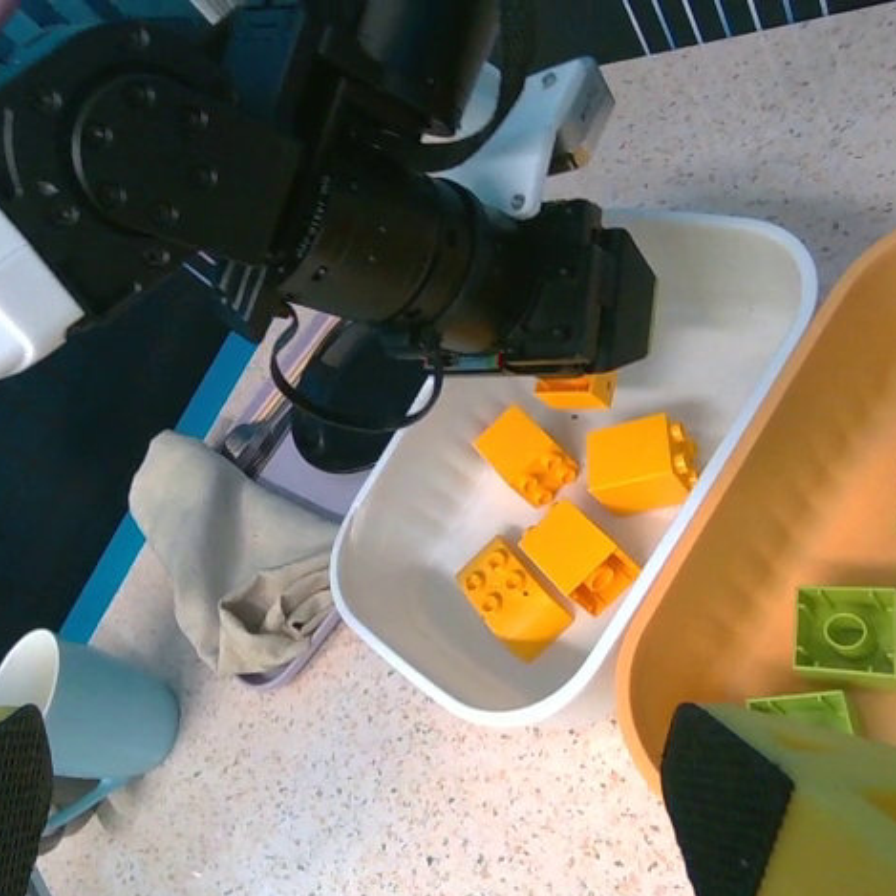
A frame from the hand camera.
Out of the orange tub near [803, 505] and the white tub near [738, 277], which is farther from where the gripper's fingertips are? Answer: The white tub.
Which side of the jaws is the small green brick near [849, 625] on in the picture, left or right? Answer: Right.
As seen in the frame, should the white tub near [738, 277] be carried up or down to reach the small green brick near [849, 625]? Answer: Down.
